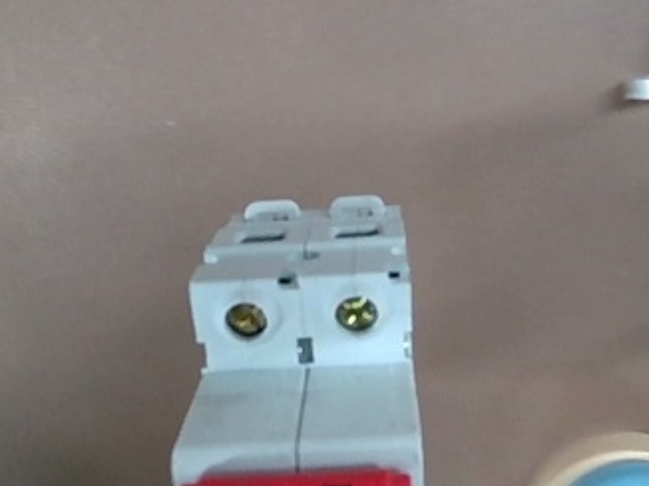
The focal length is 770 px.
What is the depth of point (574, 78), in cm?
22.5
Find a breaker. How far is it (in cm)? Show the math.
Position in the image: (297, 459)
Edges: (176, 445), (421, 433)
Span in pixels = √((421 − 176)² + (445 − 433)²) = 245 px
Actual span ≈ 3.6 cm
Depth = focal length × actual span ÷ span in pixels = 770 × 3.6 ÷ 245 = 11.3 cm
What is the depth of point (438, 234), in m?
0.239
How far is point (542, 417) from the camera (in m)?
0.254
